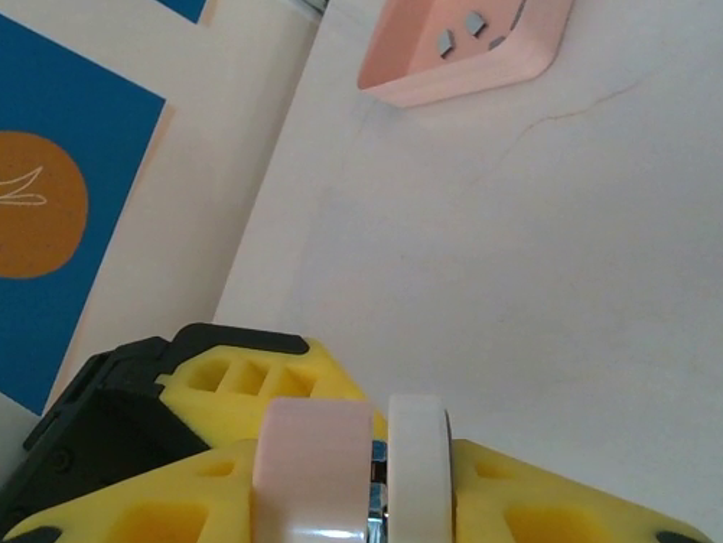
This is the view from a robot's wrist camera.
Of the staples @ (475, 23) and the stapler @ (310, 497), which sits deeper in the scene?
staples
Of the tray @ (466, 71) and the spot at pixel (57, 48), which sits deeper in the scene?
spot at pixel (57, 48)
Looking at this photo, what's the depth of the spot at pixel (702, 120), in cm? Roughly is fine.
27
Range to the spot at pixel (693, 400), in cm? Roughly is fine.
23
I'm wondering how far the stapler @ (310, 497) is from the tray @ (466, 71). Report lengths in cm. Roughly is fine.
36
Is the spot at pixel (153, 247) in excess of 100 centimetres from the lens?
No
